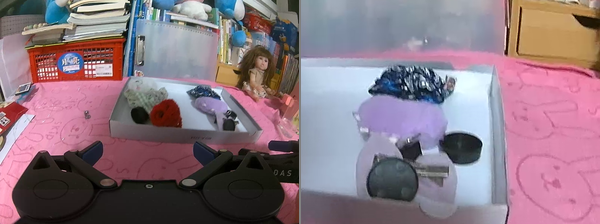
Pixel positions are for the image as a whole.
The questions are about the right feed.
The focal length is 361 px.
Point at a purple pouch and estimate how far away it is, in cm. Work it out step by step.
Position in the image: (403, 118)
Endpoints: (356, 115), (446, 129)
Apparent size = √((446 − 356)² + (129 − 115)²) = 91 px
Physical size ≈ 7.2 cm
Distance from the camera = focal length × physical size / apparent size = 361 × 7.2 / 91 = 28.6 cm
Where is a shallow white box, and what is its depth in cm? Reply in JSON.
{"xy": [330, 200], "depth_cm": 20.2}
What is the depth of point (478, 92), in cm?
36.4
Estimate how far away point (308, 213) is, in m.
0.212
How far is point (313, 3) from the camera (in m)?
0.440
